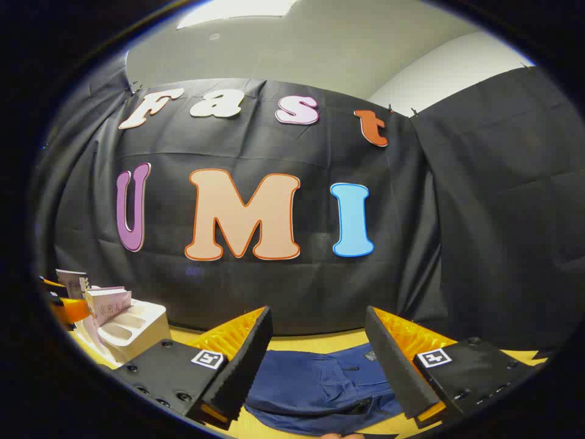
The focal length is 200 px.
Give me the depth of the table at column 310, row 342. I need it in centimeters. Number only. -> 53.7
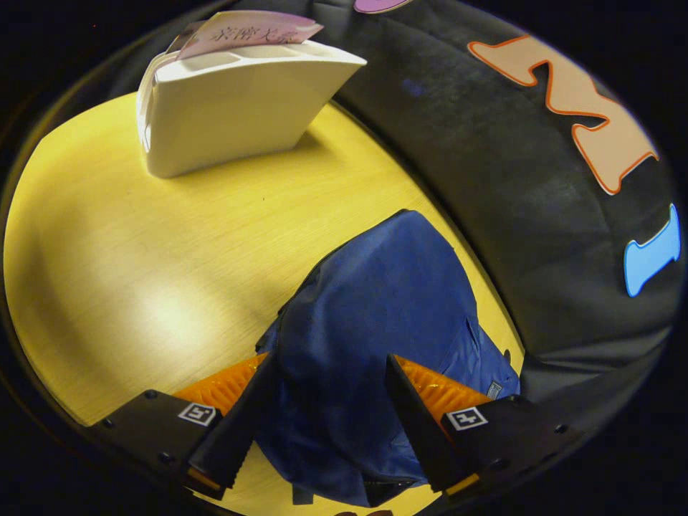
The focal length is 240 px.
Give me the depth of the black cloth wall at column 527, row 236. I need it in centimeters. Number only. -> 35.7
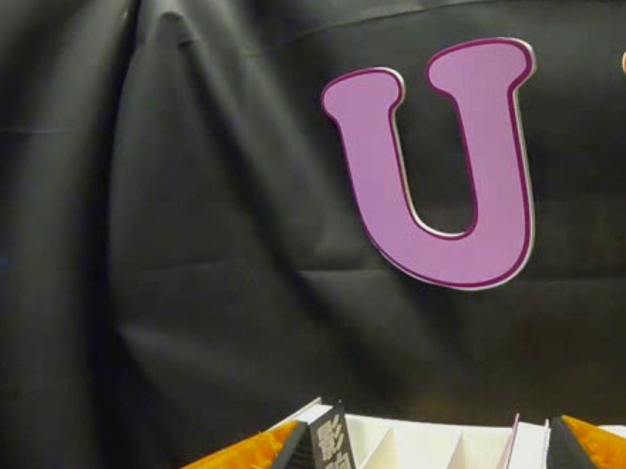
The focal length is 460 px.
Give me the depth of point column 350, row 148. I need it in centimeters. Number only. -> 56.7
